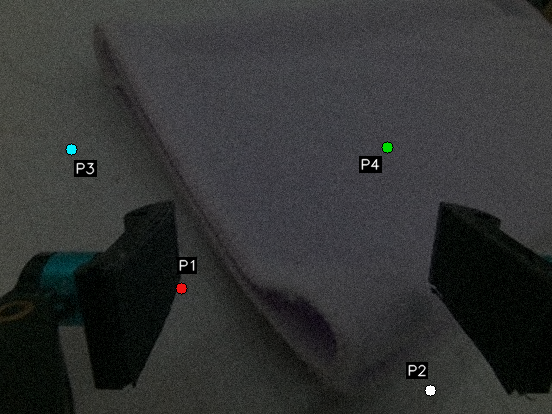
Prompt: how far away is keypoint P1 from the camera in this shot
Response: approximately 12.0 centimetres

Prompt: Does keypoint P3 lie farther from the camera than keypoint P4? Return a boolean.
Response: false

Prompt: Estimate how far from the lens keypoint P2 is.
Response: approximately 11.8 centimetres

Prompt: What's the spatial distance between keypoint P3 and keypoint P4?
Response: approximately 13.7 centimetres

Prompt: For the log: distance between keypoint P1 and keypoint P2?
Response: approximately 8.5 centimetres

